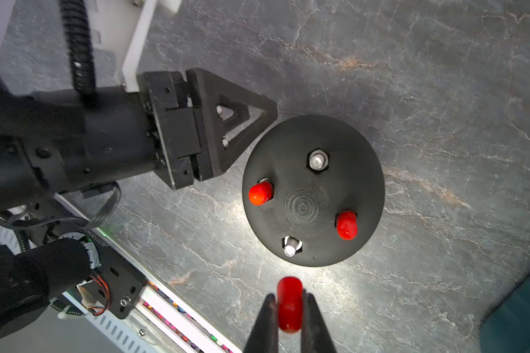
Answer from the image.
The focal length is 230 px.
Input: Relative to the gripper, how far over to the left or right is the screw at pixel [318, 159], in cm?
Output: 1.9 cm right or so.
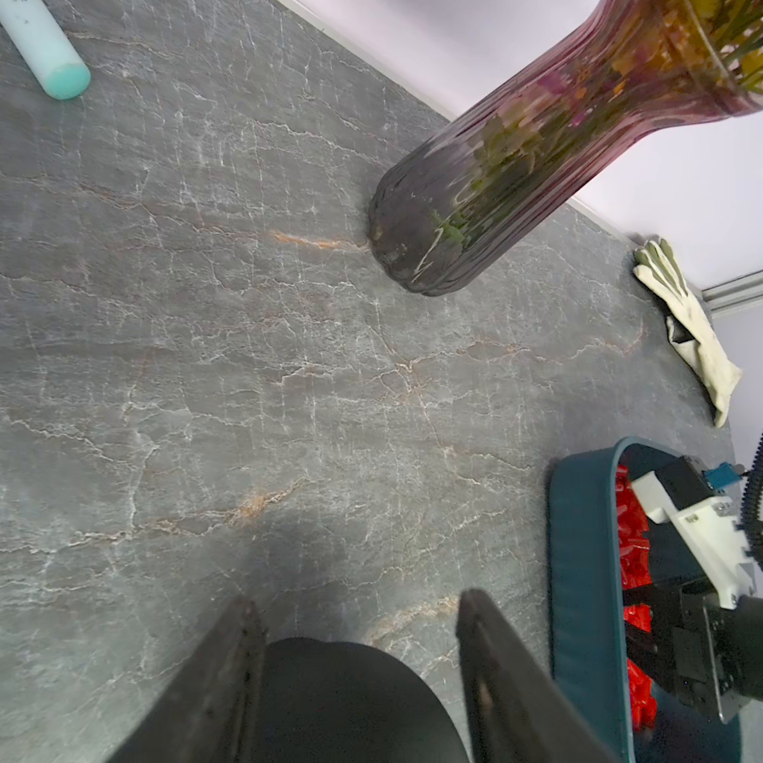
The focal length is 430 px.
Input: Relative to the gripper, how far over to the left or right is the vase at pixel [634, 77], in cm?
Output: 12.7 cm right or so.
